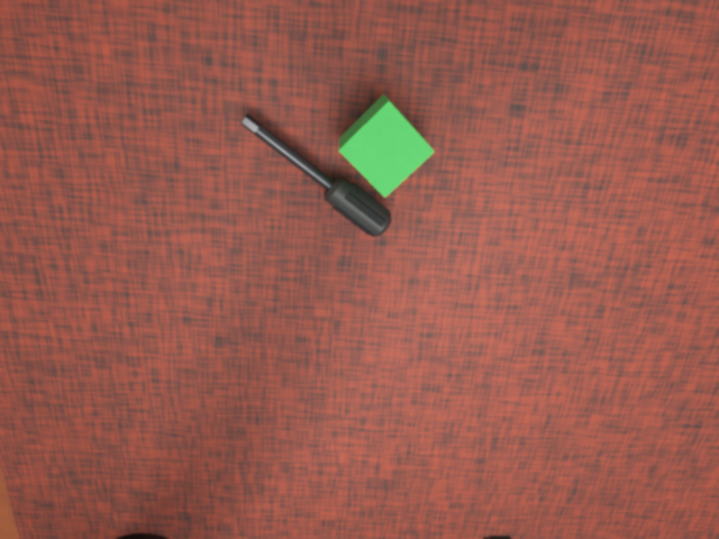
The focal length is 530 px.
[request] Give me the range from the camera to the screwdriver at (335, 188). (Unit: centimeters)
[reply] 32.7
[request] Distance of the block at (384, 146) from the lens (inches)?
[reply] 11.7
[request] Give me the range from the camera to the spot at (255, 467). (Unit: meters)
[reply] 0.442
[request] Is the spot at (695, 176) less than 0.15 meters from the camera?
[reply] no
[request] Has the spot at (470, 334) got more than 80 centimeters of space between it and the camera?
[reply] no
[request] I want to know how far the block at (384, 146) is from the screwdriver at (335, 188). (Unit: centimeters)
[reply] 4.5
